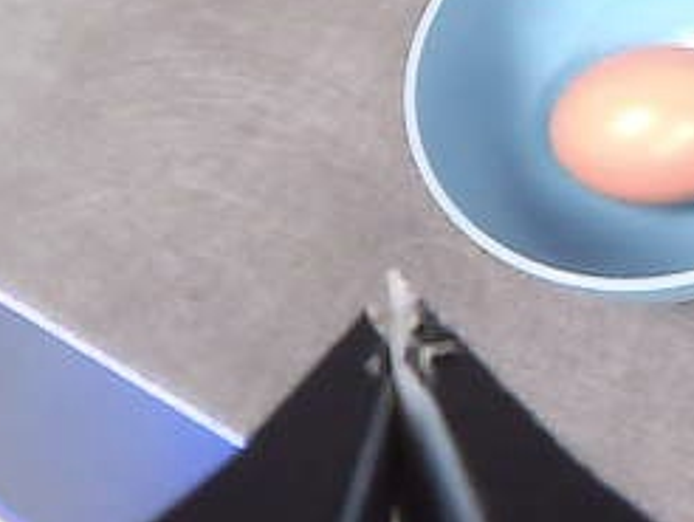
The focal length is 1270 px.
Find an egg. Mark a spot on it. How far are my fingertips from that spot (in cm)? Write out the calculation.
Where the fingertips would meet: at (399, 340), depth ≈ 13.4 cm
Egg: at (664, 122), depth ≈ 32.7 cm
Ahead = object depth − fingertip depth = 32.7 − 13.4 = 19.3 cm
Right of the fingertips ≈ 6.8 cm
Down from the fingertips ≈ -1.9 cm
Distance = √(ahead² + right² + down²) = √(19.3² + 6.8² + (-1.9)²) = 20.6 cm
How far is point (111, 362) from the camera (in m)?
0.387
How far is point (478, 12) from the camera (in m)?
0.355
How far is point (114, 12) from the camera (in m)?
0.457
